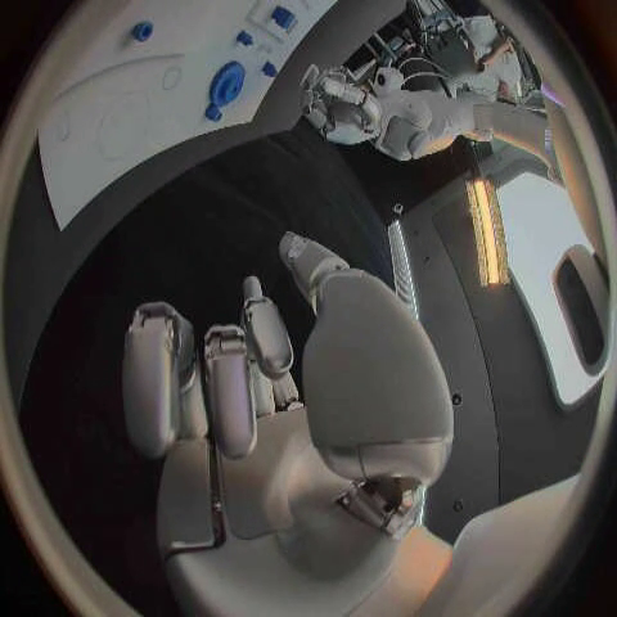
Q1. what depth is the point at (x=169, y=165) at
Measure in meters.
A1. 0.187 meters

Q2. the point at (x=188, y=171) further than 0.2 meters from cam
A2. yes

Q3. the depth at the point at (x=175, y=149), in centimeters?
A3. 17.7 centimeters

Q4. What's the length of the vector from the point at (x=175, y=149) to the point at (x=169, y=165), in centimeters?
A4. 2.4 centimeters

